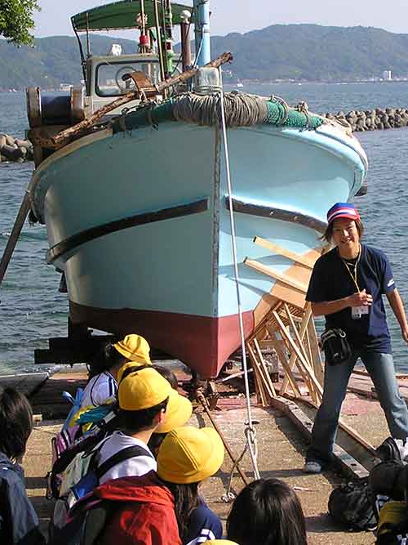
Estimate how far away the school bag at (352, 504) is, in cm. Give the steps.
Edge pixels: (353, 479), (353, 531)
Physical span ~ 26.4 cm
Apparent span = 531 - 479 = 52 px
Focal length ~ 1010 px
Depth = focal length * physical span / apparent span = 1010 * 26.4 / 52 = 512.8 cm
